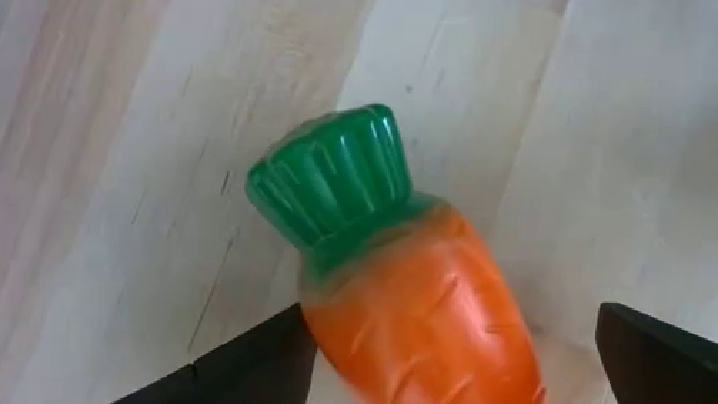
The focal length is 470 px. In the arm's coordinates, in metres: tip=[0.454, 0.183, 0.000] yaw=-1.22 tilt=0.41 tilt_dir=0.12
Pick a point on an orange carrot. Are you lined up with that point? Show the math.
Orange carrot: at (428, 361)
Where the gripper would land: (470, 321)
Error right in the picture ~ -0.013 m
Error up in the picture ~ -0.003 m
Picture right, in the arm's axes = (cos(yaw), sin(yaw)) = (cos(-1.22), sin(-1.22)) = (0.344, -0.939)
Picture up, in the arm's axes = (-sin(yaw), cos(yaw)) = (0.939, 0.344)
Move = error right * picture right + error up * picture up = -0.013 * (0.344, -0.939) + (-0.003) * (0.939, 0.344) = (-0.007, 0.011) m
Target = tip + move = (0.454, 0.183) + (-0.007, 0.011) = (0.447, 0.194) m
Distance to move = sqrt((-0.007)**2 + 0.011**2) = 0.013 m
Lined up (within 0.02 m)? 0.013 < 0.02, so yes
